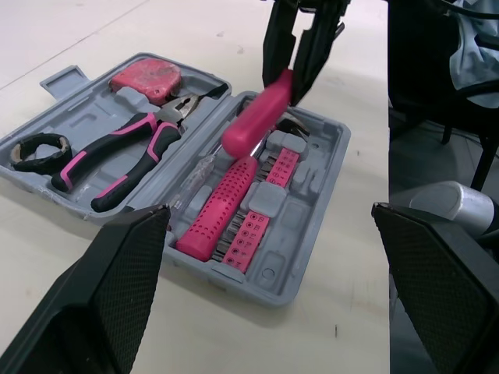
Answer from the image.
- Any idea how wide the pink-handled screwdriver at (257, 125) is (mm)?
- 22 mm
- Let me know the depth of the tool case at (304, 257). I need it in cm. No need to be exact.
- 20 cm
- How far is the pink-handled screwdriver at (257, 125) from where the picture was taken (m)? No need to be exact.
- 0.19 m
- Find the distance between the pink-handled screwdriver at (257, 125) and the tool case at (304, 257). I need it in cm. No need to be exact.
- 9 cm
